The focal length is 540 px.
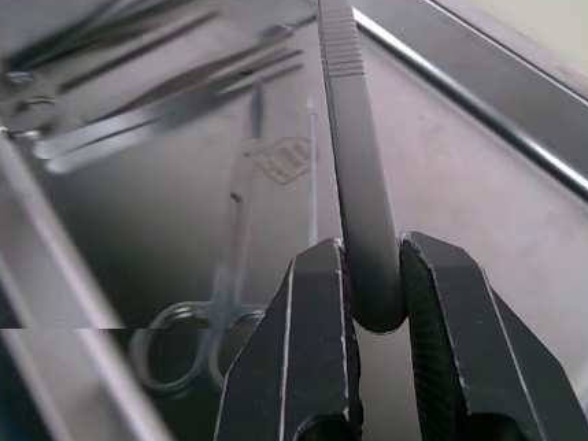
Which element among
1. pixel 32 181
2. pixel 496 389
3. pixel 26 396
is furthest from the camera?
pixel 32 181

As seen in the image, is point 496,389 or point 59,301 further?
point 59,301

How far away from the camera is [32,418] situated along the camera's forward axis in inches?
5.17

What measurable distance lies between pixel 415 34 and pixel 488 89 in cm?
4.3

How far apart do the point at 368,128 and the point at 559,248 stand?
10.7 centimetres

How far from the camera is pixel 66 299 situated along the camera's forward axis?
0.169 metres

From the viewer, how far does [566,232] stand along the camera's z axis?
0.189 meters

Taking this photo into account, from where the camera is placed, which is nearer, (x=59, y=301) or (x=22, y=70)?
(x=59, y=301)

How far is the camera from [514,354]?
64 mm

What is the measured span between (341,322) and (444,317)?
1.3cm

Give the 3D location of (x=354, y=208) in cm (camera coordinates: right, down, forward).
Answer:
(1.2, -0.2, 10.5)

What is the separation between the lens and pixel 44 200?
0.196m

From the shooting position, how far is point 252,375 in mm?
64

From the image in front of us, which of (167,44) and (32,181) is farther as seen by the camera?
(167,44)

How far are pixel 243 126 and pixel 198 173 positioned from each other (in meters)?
0.030

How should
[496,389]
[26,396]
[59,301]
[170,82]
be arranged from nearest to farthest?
[496,389], [26,396], [59,301], [170,82]

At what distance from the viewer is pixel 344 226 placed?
0.103m

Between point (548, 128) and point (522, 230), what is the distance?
45mm

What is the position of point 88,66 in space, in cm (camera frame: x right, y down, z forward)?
(-9.2, -6.9, 24.5)

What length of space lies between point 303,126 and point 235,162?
0.034m

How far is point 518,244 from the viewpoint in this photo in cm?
18.7

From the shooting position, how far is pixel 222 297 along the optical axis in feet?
0.577

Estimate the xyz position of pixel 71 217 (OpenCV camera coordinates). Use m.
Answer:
(-0.079, -0.001, 0.194)
